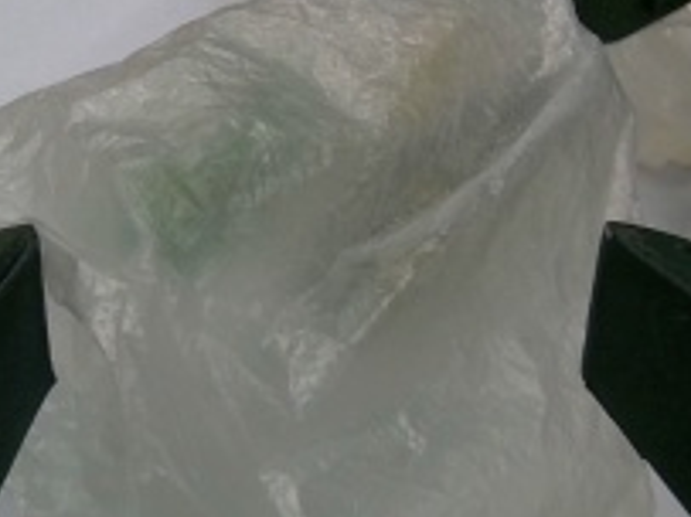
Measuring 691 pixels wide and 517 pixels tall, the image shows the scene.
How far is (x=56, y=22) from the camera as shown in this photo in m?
0.346

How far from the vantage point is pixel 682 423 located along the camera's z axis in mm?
84

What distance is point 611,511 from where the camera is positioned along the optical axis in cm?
27.5

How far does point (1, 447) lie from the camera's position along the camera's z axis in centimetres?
7.7

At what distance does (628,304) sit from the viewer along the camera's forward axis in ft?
0.300

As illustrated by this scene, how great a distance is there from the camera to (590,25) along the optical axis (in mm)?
216

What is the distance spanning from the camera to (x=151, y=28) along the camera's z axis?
363mm

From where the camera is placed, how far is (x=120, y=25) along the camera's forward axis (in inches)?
14.06

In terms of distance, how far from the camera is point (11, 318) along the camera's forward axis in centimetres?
8.0
